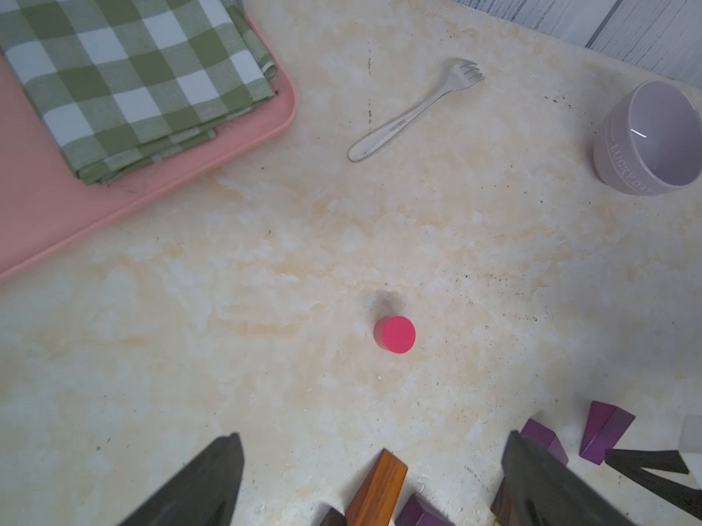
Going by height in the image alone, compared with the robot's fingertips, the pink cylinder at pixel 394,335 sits higher.
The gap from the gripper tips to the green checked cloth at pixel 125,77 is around 31 centimeters.
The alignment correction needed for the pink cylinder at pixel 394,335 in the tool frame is 2 centimeters right and 6 centimeters down.
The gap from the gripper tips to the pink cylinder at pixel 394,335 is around 15 centimeters.
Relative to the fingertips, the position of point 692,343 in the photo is higher.
